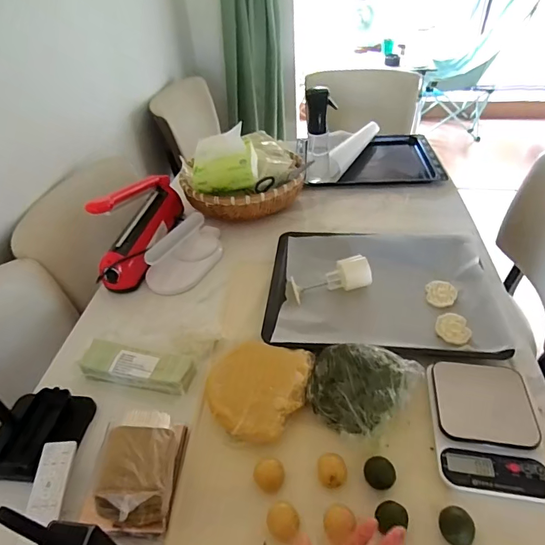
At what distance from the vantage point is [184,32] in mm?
1759

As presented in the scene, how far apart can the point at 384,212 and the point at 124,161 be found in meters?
0.858

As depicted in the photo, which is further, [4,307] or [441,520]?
[4,307]

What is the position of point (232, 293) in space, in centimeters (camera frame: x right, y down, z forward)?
(-7.6, 4.0, 78.6)

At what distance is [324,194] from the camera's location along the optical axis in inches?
42.34

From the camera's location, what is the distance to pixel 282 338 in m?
0.665

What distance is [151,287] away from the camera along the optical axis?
83.0 cm

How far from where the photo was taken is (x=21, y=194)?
883 mm

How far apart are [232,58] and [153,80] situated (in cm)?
36.5

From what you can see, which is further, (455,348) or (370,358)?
(455,348)

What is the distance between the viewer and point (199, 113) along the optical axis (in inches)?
63.42

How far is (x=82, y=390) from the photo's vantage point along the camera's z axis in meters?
0.645

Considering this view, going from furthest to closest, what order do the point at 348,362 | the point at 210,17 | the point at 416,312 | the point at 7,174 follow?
the point at 210,17 > the point at 7,174 > the point at 416,312 > the point at 348,362

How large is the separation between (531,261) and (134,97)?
1.391m

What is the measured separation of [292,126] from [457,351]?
5.237ft

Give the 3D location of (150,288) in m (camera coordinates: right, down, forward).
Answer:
(-0.248, 0.033, 0.829)

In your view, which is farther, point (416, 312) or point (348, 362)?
point (416, 312)

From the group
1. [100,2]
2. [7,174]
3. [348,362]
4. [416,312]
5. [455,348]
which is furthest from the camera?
[100,2]

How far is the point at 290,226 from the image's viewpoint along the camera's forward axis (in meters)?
0.999

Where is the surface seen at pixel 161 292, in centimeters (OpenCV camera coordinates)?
(-22.4, 4.1, 82.6)

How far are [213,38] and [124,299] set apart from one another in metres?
1.731

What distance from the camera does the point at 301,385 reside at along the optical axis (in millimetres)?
584

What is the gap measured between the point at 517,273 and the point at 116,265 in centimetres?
104.9
